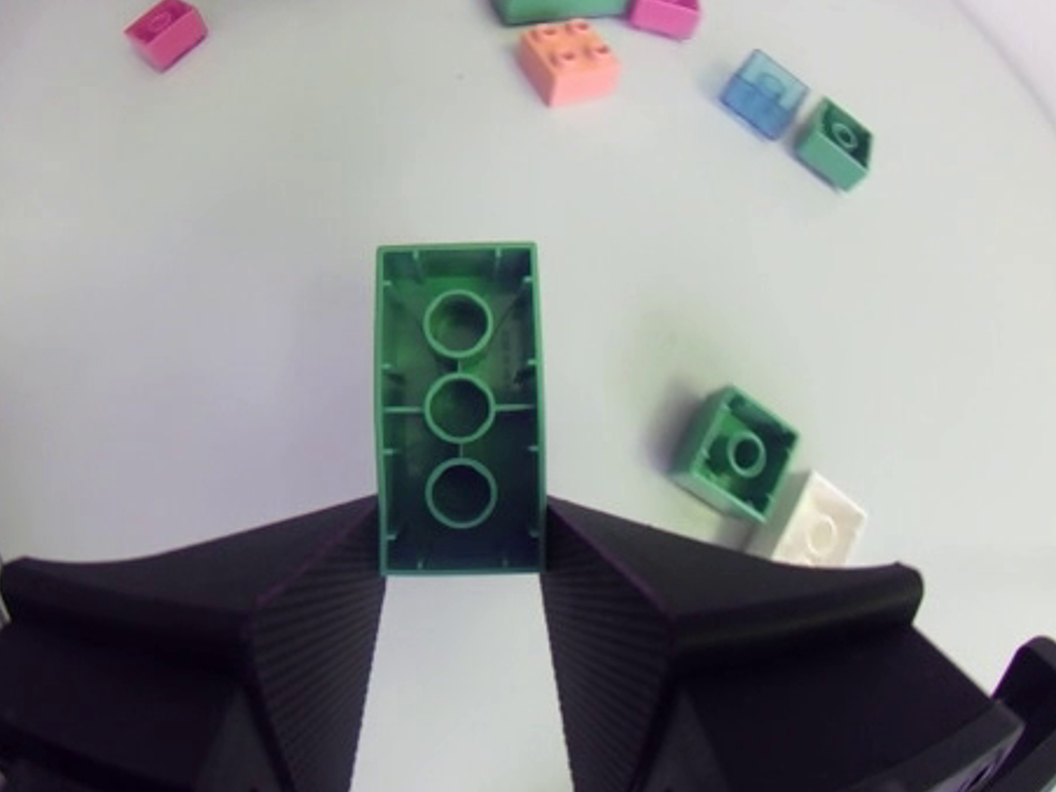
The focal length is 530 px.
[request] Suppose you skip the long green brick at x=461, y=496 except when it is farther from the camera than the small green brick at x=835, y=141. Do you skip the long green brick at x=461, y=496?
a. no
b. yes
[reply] b
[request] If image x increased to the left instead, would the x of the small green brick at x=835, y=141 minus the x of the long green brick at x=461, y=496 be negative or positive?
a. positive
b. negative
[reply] b
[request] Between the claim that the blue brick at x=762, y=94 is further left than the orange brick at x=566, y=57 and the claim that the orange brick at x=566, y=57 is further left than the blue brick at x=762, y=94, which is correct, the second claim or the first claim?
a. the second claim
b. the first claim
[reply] a
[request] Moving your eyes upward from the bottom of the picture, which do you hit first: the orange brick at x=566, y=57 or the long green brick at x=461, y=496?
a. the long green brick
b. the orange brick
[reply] a
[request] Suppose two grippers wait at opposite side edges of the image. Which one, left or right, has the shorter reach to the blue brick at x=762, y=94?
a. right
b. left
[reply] a
